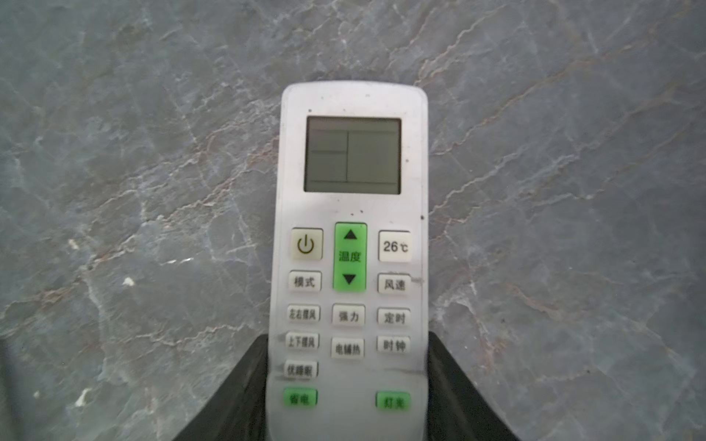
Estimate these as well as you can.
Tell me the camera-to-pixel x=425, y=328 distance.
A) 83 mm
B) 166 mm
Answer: A) 83 mm
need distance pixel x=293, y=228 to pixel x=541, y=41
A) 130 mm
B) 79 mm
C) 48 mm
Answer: A) 130 mm
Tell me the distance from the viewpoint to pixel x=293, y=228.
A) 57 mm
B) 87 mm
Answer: B) 87 mm
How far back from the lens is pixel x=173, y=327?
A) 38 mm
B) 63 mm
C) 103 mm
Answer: C) 103 mm
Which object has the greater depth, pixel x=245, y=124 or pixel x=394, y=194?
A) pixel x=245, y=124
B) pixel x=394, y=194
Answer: A) pixel x=245, y=124
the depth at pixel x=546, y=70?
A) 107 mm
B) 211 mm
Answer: A) 107 mm
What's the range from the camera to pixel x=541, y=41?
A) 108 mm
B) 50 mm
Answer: A) 108 mm
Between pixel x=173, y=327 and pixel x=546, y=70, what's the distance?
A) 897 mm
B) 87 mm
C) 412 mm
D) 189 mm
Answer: D) 189 mm
